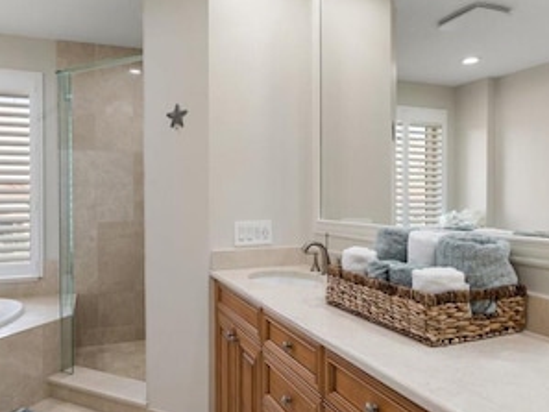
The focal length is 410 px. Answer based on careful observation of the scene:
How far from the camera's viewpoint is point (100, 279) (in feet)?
10.2

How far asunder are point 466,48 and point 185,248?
1476mm

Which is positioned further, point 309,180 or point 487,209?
point 309,180

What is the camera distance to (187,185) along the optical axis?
2041 mm

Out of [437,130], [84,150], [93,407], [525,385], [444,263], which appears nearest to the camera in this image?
[525,385]

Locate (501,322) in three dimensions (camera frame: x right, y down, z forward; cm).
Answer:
(60, 31, 118)

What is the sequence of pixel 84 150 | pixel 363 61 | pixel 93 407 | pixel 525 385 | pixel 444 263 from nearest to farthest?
1. pixel 525 385
2. pixel 444 263
3. pixel 363 61
4. pixel 93 407
5. pixel 84 150

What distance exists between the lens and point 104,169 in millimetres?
3080

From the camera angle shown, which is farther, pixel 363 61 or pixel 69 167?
pixel 69 167

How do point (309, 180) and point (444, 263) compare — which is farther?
point (309, 180)

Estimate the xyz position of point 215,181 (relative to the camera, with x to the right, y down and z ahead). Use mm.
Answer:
(-314, -124, 2013)

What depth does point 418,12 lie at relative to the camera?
1.62m

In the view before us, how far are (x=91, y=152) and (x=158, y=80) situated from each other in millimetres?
1217

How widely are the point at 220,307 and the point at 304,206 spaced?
27.9 inches

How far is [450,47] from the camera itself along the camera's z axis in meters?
1.50

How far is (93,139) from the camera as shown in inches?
118

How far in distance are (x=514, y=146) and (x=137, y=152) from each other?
2633 millimetres

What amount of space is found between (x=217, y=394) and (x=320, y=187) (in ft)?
3.87

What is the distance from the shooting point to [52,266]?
10.2 feet

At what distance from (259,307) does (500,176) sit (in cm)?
92

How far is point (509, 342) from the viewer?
3.71ft

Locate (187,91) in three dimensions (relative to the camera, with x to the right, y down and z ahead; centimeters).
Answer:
(-46, -59, 203)

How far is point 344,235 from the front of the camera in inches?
78.3
